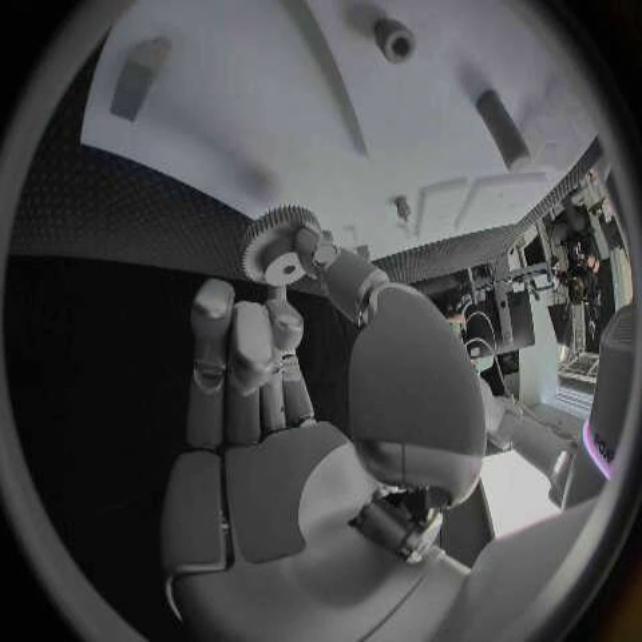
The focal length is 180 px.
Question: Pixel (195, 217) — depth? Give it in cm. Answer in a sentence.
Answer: Along the camera's viewing axis, pixel (195, 217) is 14 cm out.

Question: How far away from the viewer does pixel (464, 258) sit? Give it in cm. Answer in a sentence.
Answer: The z-distance from the camera to pixel (464, 258) is 40 cm.

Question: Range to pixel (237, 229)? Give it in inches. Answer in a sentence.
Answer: In camera coordinates, pixel (237, 229) has a depth of 7 in.

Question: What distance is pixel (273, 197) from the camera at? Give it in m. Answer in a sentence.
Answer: Pixel (273, 197) appears at a camera distance of 0.14 m.

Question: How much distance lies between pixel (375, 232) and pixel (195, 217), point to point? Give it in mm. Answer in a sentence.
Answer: Taking depth into account, pixel (375, 232) and pixel (195, 217) are 217 mm apart.

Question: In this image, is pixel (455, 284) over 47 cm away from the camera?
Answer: yes

